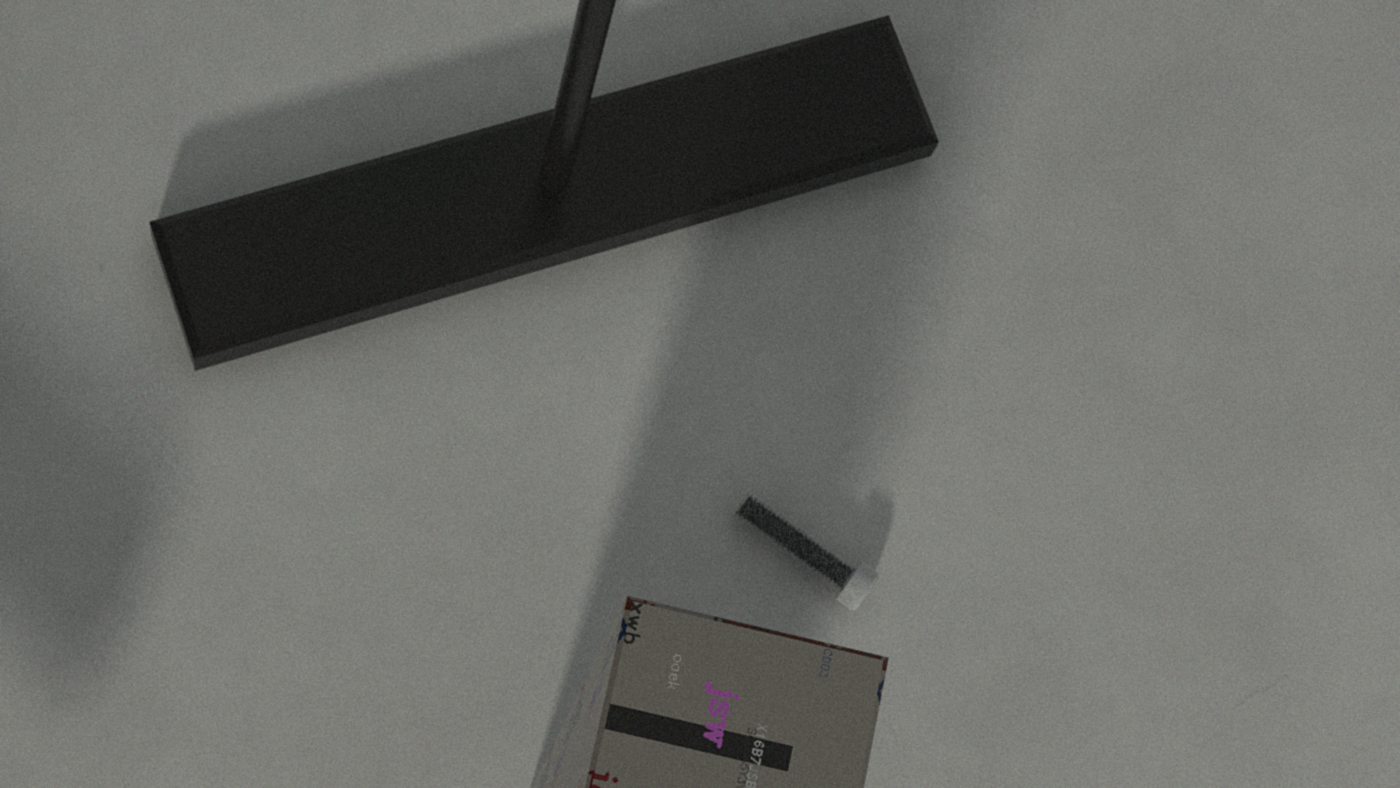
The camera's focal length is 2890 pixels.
The picture puts the bolt at 811,553 at a depth of 577 mm.
The spot at 782,748 is at a depth of 393 mm.
From where the picture was taken, the spot at 811,108 is about 599 mm away.
